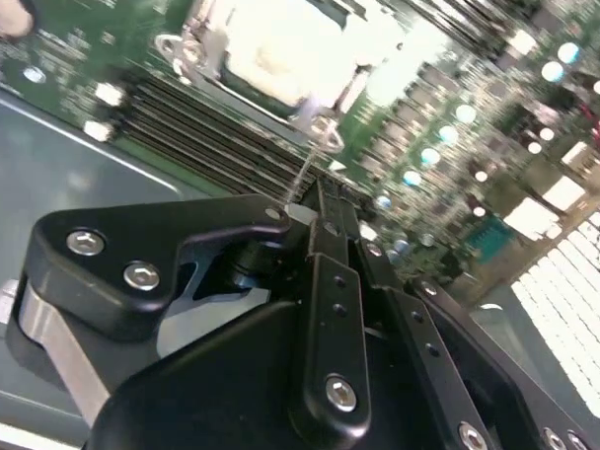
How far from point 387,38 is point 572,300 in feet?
0.478

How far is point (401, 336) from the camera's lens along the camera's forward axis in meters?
0.085

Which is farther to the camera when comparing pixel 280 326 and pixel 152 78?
pixel 152 78

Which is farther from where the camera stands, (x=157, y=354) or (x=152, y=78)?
(x=152, y=78)

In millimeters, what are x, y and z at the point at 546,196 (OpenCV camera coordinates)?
(121, -14, 190)

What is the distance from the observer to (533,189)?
0.198 m

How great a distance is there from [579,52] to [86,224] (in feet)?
0.712

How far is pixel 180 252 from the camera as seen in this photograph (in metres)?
0.081

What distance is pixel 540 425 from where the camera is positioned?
0.079 metres

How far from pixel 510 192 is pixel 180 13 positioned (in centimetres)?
18.6

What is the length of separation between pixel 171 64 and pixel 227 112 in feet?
0.112

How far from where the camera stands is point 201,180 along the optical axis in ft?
0.719

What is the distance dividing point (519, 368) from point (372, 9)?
0.153m

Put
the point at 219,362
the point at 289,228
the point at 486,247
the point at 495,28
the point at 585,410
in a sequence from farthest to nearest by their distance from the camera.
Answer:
the point at 486,247 → the point at 495,28 → the point at 585,410 → the point at 289,228 → the point at 219,362

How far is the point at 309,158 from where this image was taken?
0.211 meters

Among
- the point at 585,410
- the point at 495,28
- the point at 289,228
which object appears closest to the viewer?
the point at 289,228

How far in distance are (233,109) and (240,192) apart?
4.8 cm

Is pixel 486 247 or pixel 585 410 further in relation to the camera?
pixel 486 247

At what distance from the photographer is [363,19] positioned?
17.2 cm

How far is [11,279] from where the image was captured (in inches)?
11.00

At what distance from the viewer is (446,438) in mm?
63

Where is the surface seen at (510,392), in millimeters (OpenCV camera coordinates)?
(48, 38, 88)

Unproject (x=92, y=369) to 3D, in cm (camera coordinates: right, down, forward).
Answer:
(-3.3, 2.3, 6.2)
